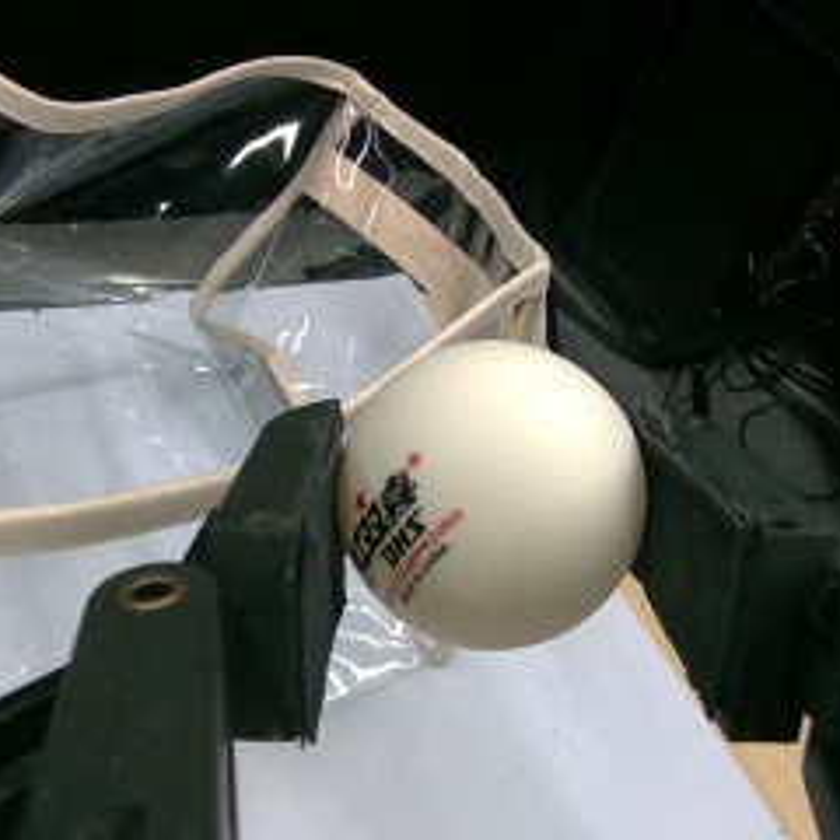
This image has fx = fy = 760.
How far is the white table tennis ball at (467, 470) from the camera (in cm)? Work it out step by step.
True size ≈ 3.7 cm
Endpoints: (383, 386), (601, 604)
Size in pixels = √((601 - 383)² + (604 - 386)²) = 308 px
Distance from the camera = focal length × true size / size in pixels = 760 × 3.7 / 308 = 9.1 cm
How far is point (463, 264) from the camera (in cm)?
33.1
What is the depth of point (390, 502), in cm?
8.8
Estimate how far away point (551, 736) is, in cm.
35.6
